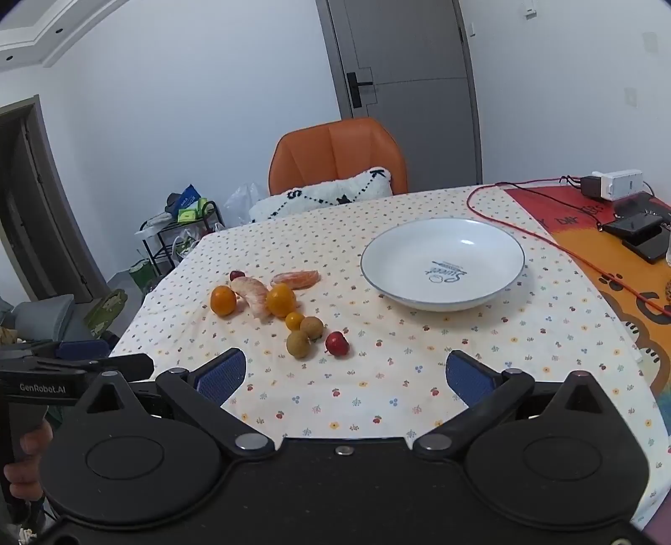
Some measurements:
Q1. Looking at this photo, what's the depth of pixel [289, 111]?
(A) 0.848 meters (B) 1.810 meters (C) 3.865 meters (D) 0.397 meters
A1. B

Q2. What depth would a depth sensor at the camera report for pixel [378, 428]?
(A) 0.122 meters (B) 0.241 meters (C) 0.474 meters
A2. B

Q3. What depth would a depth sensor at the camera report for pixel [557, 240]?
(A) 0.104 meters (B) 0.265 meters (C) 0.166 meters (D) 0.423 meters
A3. D

